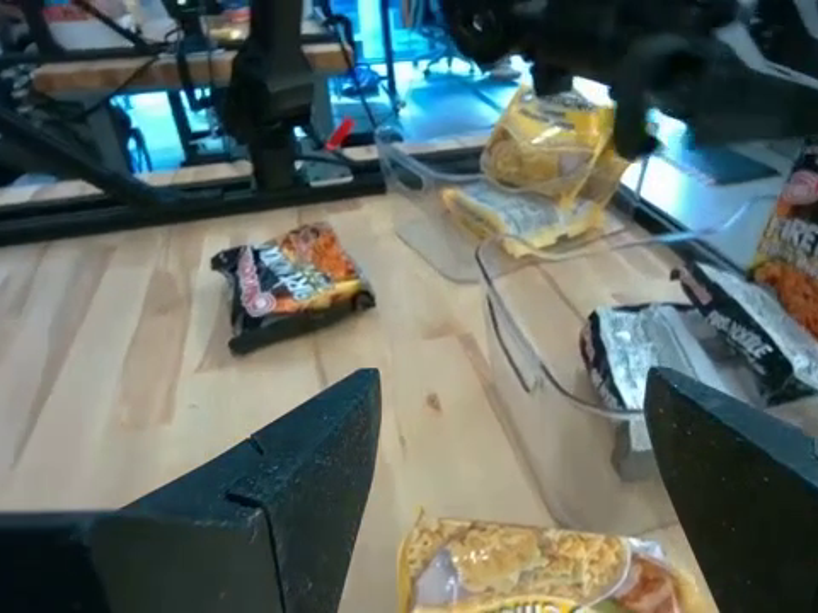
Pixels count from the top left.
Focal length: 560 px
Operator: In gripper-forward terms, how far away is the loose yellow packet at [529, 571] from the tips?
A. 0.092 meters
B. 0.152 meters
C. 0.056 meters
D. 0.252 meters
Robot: A.
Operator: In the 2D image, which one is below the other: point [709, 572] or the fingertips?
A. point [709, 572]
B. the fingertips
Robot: A.
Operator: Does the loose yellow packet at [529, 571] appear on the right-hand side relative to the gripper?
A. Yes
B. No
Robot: A.
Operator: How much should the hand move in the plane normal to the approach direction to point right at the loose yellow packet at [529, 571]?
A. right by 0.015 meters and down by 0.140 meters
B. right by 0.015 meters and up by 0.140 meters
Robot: A.
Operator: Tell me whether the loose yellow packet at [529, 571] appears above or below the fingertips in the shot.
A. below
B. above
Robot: A.
